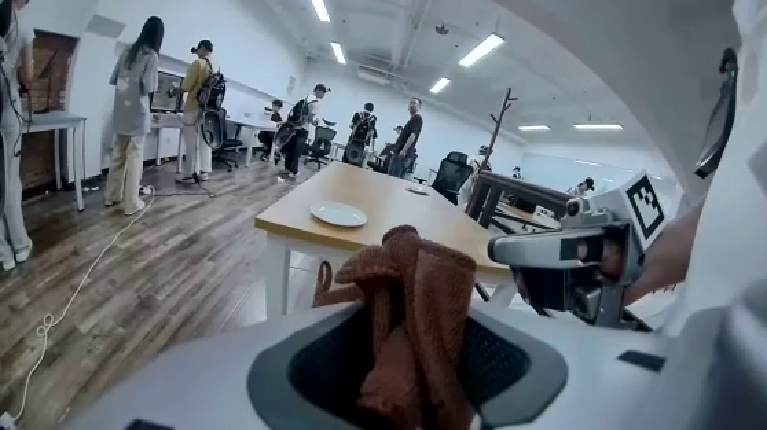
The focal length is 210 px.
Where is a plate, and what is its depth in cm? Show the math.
Location: (338, 216)
Edge pixels: (309, 209), (366, 219)
Apparent span = √((366 − 309)² + (219 − 209)²) = 58 px
Physical span ≈ 15.9 cm
Distance from the camera = focal length × physical span ÷ apparent span = 210 × 15.9 ÷ 58 = 57.6 cm
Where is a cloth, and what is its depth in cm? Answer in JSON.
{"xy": [432, 291], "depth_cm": 8.2}
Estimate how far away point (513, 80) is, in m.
4.163
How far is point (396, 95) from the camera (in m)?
5.524
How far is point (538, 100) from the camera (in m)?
4.536
